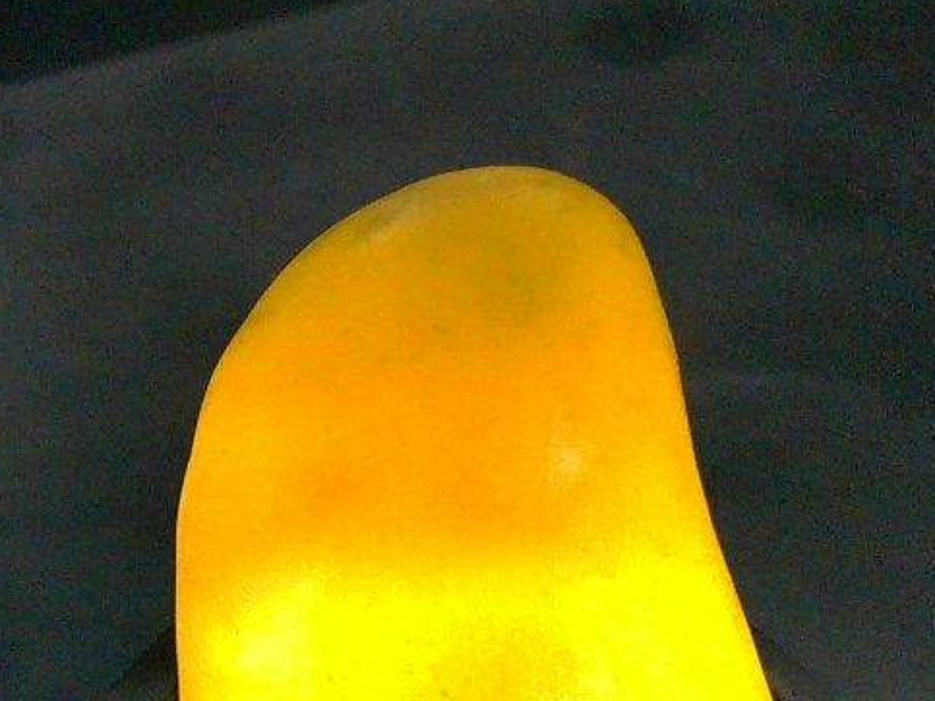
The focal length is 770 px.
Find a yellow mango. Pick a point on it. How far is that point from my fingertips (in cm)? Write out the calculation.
Where the fingertips would meet: at (440, 606), depth: about 10.0 cm
Yellow mango: at (467, 601), depth: about 6.7 cm
Forward = object depth - fingertip depth = 6.7 - 10.0 = -3.3 cm
Right of the fingertips: about 0.0 cm
Down from the fingertips: about -0.8 cm
Total distance = sqrt(forward^2 + right^2 + down^2) = sqrt((-3.3)^2 + 0.0^2 + (-0.8)^2) = 3.4 cm
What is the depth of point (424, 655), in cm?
6.6
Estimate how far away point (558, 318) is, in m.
0.074
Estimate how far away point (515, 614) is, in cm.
6.7
